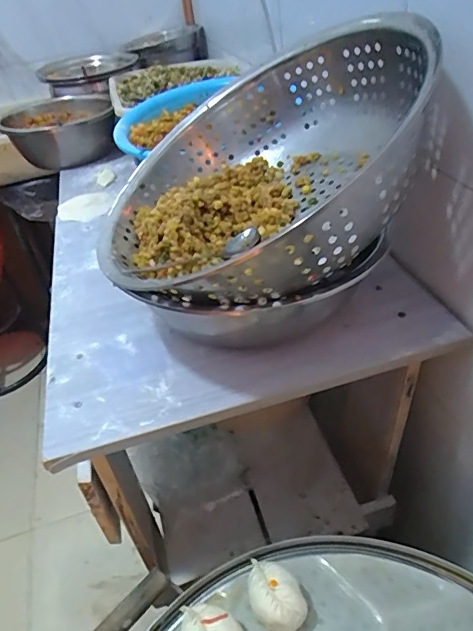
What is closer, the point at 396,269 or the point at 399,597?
the point at 399,597

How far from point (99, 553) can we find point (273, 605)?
2.586 feet

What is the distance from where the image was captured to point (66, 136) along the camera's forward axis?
44.42 inches

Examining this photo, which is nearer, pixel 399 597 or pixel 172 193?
pixel 399 597

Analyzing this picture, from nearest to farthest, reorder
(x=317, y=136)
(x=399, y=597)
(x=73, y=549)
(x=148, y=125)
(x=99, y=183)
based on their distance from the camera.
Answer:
(x=399, y=597), (x=317, y=136), (x=148, y=125), (x=99, y=183), (x=73, y=549)

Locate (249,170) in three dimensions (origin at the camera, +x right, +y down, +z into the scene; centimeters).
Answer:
(1.8, -20.6, 66.9)

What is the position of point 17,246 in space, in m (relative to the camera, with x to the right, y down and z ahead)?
(-0.777, -0.246, 1.671)

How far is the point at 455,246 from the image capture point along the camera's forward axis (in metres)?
0.55

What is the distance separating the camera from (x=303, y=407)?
88.4 centimetres

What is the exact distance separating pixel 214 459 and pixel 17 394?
120.9 cm

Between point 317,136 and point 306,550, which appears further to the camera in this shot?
point 317,136

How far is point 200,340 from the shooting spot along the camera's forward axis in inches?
21.76

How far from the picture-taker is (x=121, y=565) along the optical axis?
1.11 meters

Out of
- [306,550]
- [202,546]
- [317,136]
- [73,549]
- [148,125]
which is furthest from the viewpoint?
[73,549]

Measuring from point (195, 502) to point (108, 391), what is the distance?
0.30m

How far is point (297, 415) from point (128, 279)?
501 mm

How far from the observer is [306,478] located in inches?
30.92

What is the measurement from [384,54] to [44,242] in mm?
1424

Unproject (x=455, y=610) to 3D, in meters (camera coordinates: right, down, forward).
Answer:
(0.237, 0.320, 0.509)

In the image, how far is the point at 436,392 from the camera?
24.86 inches

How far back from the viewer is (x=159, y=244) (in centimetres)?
54.0

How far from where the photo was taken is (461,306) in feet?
1.87

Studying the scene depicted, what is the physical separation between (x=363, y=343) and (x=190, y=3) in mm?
1461
